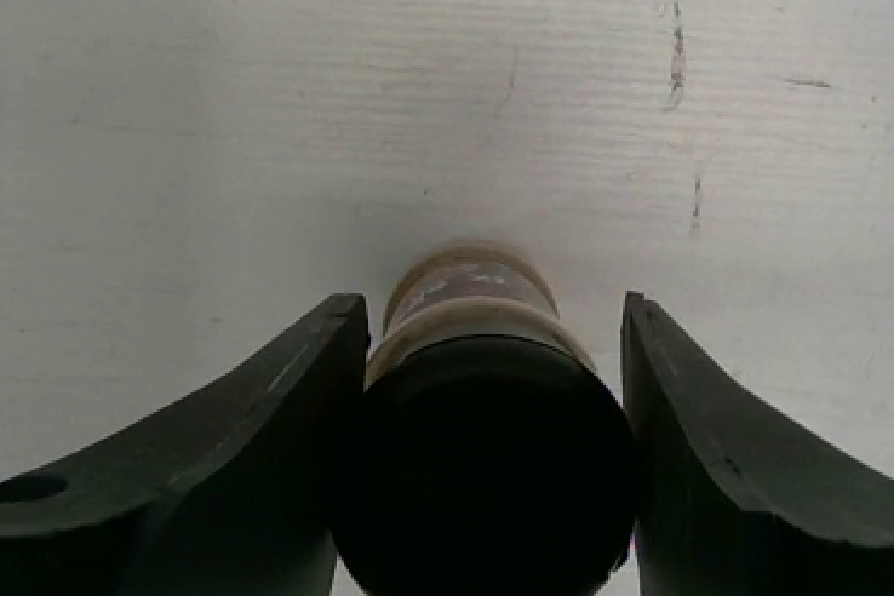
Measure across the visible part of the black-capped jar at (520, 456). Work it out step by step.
True size ≈ 3.6 cm
Opposite edges: (360, 410), (635, 489)
Size in the image = √((635 − 360)² + (489 − 410)²) = 286 px
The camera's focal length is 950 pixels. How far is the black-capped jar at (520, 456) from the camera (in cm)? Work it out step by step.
Depth = focal length × true size / size in the image = 950 × 3.6 / 286 = 12.0 cm
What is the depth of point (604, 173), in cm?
22.4
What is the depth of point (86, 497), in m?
0.073
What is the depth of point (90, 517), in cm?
6.5
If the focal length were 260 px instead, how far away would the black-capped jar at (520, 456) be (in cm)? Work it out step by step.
Depth = focal length × true size / size in the image = 260 × 3.6 / 286 = 3.3 cm
